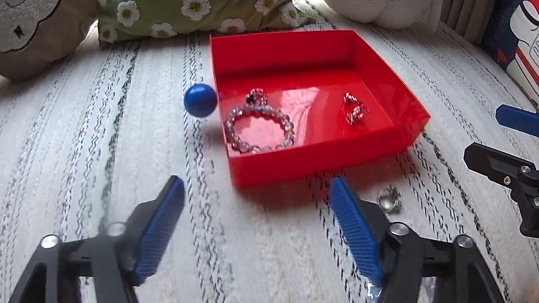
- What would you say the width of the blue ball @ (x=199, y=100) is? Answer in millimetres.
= 33
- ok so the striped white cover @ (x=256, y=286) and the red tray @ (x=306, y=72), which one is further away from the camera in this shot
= red tray
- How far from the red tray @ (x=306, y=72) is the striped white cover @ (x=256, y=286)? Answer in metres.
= 0.268
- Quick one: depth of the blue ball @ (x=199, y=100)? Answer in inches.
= 9.3
